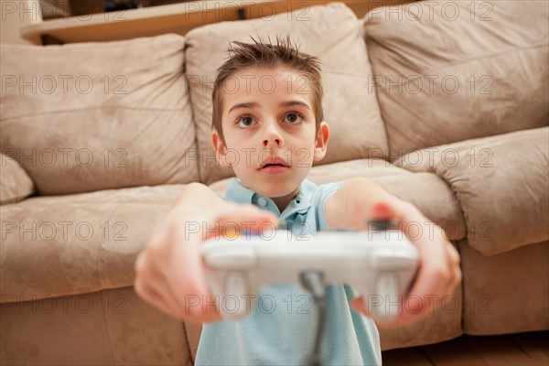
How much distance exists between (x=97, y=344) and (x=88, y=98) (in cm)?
95

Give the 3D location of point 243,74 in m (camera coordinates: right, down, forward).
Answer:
(-0.05, -0.18, 0.78)

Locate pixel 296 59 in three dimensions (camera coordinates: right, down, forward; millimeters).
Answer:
(39, -214, 820)

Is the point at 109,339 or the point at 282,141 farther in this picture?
the point at 109,339

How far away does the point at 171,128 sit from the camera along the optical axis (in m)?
1.84

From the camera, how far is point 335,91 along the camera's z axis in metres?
1.82

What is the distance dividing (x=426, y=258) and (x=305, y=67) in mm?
540

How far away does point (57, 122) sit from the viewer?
174 centimetres

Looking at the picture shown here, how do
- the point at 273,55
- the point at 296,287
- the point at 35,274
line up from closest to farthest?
the point at 296,287, the point at 273,55, the point at 35,274

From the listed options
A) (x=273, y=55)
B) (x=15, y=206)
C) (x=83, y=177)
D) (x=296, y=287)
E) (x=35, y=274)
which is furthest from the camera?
(x=83, y=177)

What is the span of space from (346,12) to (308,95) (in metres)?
1.36

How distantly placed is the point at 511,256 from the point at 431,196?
0.28 m

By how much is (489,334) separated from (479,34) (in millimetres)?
1175

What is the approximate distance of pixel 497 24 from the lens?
1876mm

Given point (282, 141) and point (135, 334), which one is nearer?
point (282, 141)

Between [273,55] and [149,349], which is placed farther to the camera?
[149,349]

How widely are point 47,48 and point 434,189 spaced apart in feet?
5.18

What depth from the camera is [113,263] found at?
3.69 feet

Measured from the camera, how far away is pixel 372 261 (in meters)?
0.34

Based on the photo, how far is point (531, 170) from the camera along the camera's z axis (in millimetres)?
1161

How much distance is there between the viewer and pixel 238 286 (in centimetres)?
35

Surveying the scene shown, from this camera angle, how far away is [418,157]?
63.8 inches

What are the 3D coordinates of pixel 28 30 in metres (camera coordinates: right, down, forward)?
(-1.25, -0.78, 2.40)
